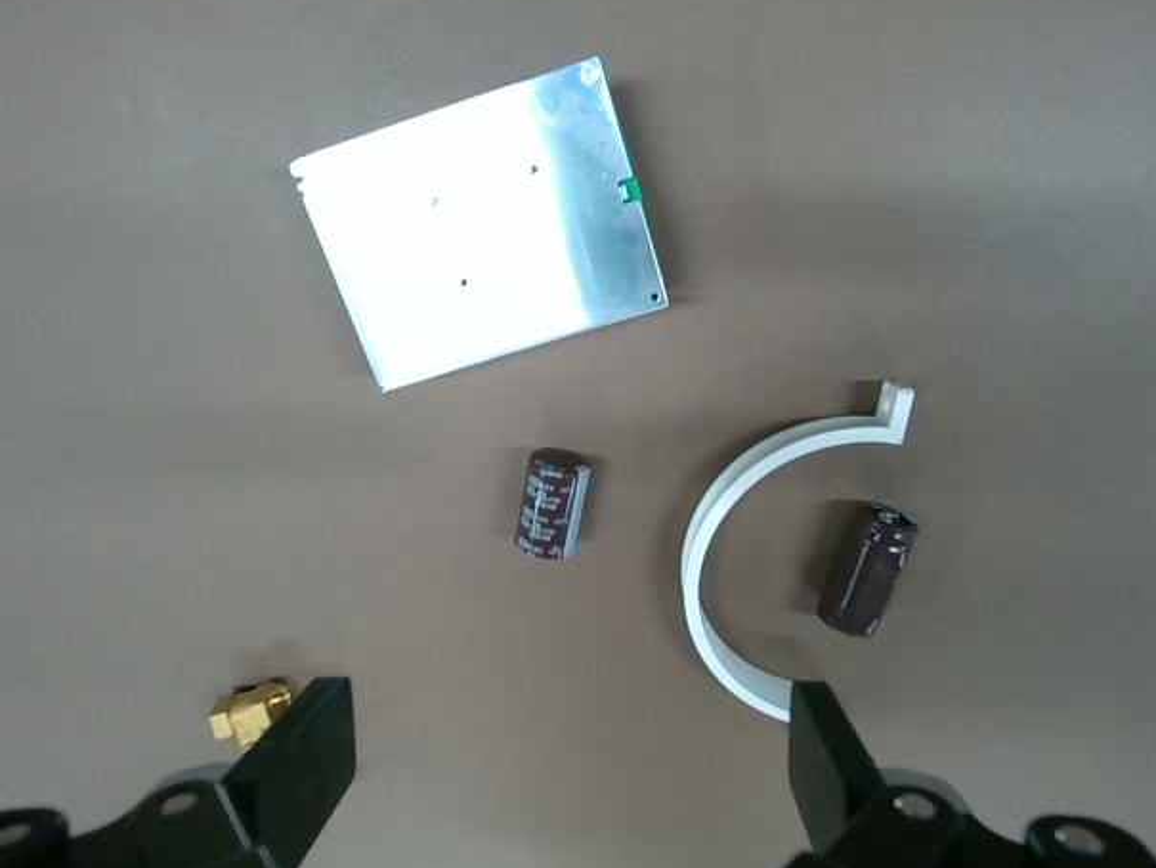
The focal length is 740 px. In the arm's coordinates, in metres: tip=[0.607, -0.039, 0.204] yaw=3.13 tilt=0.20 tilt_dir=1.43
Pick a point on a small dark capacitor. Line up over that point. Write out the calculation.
Small dark capacitor: pixel (558, 475)
Spot straight below the gripper: (607, 447)
Gap right in the image ~ -0.021 m
Gap up in the image ~ -0.005 m
Image right, in the arm's axes = (cos(yaw), sin(yaw)) = (cos(3.13), sin(3.13)) = (-1.000, 0.012)
Image up, in the arm's axes = (-sin(yaw), cos(yaw)) = (-0.012, -1.000)
Move = gap right * image right + gap up * image up = -0.021 * (-1.000, 0.012) + (-0.005) * (-0.012, -1.000) = (0.021, 0.005) m
Goal = tip + move = (0.607, -0.039) + (0.021, 0.005) = (0.628, -0.034) m
Distance to move = sqrt(0.021**2 + 0.005**2) = 0.022 m
Lined up before the move (within 0.02 m)? 0.022 >= 0.02, so no
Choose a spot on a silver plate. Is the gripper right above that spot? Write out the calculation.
Silver plate: pixel (482, 226)
Spot straight below the gripper: (607, 447)
Gap right in the image ~ -0.045 m
Gap up in the image ~ 0.105 m
Image right, in the arm's axes = (cos(yaw), sin(yaw)) = (cos(3.13), sin(3.13)) = (-1.000, 0.012)
Image up, in the arm's axes = (-sin(yaw), cos(yaw)) = (-0.012, -1.000)
Move = gap right * image right + gap up * image up = -0.045 * (-1.000, 0.012) + 0.105 * (-0.012, -1.000) = (0.044, -0.106) m
Goal = tip + move = (0.607, -0.039) + (0.044, -0.106) = (0.651, -0.145) m
Distance to move = sqrt(0.044**2 + (-0.106)**2) = 0.115 m
Lined up (within 0.02 m)? 0.115 >= 0.02, so no
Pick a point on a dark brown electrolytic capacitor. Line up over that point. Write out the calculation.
Dark brown electrolytic capacitor: pixel (868, 564)
Spot straight below the gripper: (607, 447)
Gap right in the image ~ 0.125 m
Gap up in the image ~ -0.053 m
Image right, in the arm's axes = (cos(yaw), sin(yaw)) = (cos(3.13), sin(3.13)) = (-1.000, 0.012)
Image up, in the arm's axes = (-sin(yaw), cos(yaw)) = (-0.012, -1.000)
Move = gap right * image right + gap up * image up = 0.125 * (-1.000, 0.012) + (-0.053) * (-0.012, -1.000) = (-0.124, 0.054) m
Goal = tip + move = (0.607, -0.039) + (-0.124, 0.054) = (0.483, 0.015) m
Distance to move = sqrt((-0.124)**2 + 0.054**2) = 0.135 m
Lined up before the move (within 0.02 m)? 0.135 >= 0.02, so no
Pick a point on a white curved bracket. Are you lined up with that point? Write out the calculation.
White curved bracket: pixel (767, 691)
Spot straight below the gripper: (607, 447)
Gap right in the image ~ 0.082 m
Gap up in the image ~ -0.131 m
Image right, in the arm's axes = (cos(yaw), sin(yaw)) = (cos(3.13), sin(3.13)) = (-1.000, 0.012)
Image up, in the arm's axes = (-sin(yaw), cos(yaw)) = (-0.012, -1.000)
Move = gap right * image right + gap up * image up = 0.082 * (-1.000, 0.012) + (-0.131) * (-0.012, -1.000) = (-0.080, 0.132) m
Goal = tip + move = (0.607, -0.039) + (-0.080, 0.132) = (0.527, 0.093) m
Distance to move = sqrt((-0.080)**2 + 0.132**2) = 0.154 m
Lined up (within 0.02 m)? 0.154 >= 0.02, so no
